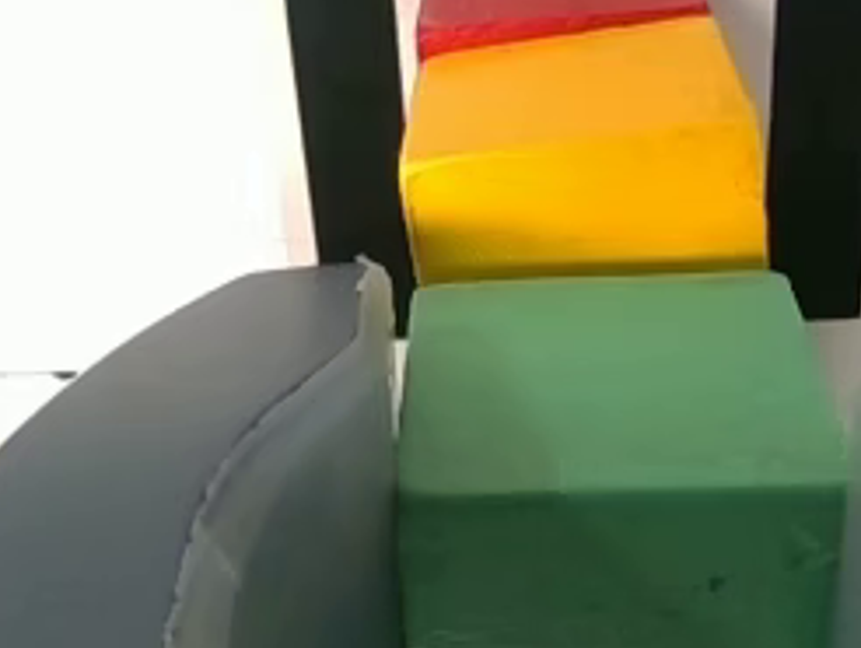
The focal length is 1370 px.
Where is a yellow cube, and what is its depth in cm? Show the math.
Position in the image: (575, 155)
Opposite edges: (403, 161), (759, 141)
Size in pixels = √((759 - 403)² + (161 - 141)²) = 357 px
Physical size ≈ 3.9 cm
Depth = focal length · physical size / size in pixels = 1370 · 3.9 / 357 = 15.0 cm
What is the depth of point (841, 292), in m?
0.245
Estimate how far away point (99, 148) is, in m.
0.241
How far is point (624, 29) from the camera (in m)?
0.182
